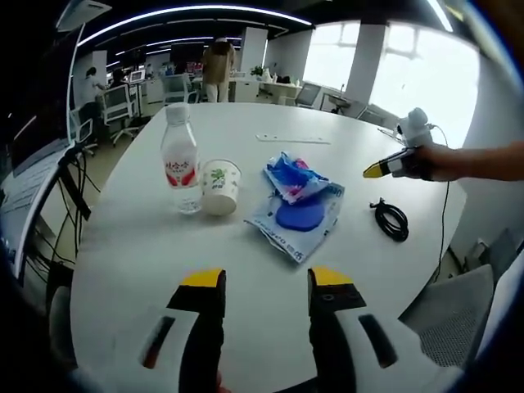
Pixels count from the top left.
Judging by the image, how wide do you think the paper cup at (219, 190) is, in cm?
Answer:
5.9
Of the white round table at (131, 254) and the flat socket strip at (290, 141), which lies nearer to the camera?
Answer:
white round table
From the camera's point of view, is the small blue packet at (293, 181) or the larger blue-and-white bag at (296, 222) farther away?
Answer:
small blue packet
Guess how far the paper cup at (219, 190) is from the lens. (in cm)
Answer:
24.9
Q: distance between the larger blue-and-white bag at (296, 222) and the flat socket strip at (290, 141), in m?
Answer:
0.363
